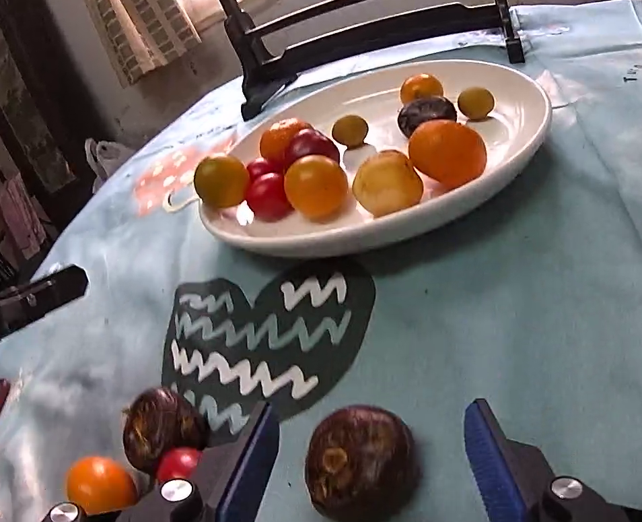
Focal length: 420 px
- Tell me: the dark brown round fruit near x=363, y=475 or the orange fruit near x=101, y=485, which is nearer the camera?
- the dark brown round fruit
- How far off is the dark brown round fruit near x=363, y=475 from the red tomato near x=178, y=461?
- 3.2 inches
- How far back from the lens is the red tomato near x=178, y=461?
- 5.9 inches
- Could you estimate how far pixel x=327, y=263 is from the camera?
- 9.2 inches
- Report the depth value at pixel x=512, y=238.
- 7.5 inches
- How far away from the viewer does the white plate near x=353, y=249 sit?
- 8.1 inches
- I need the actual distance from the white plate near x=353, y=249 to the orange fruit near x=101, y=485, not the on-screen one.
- 6.7 inches
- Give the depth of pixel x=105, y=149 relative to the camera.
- 46.3 inches
